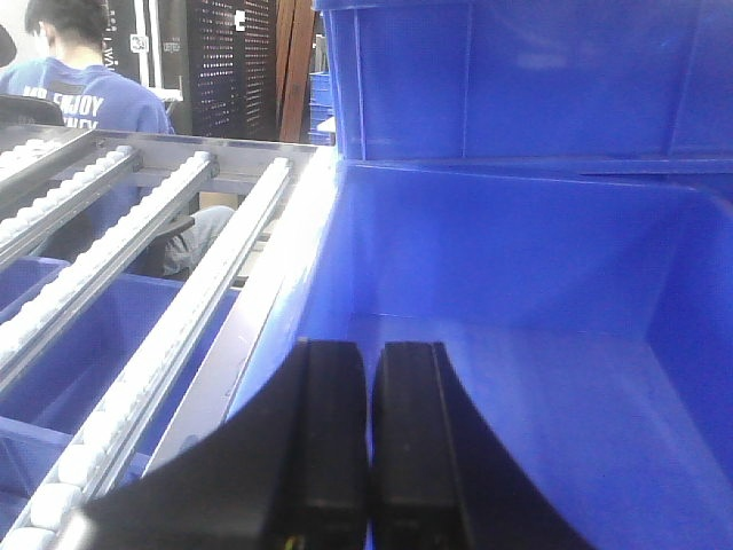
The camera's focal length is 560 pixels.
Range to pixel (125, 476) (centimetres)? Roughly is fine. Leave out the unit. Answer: 50
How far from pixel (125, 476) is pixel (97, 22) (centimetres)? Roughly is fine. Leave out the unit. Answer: 129
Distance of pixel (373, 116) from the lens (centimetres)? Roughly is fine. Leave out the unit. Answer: 54
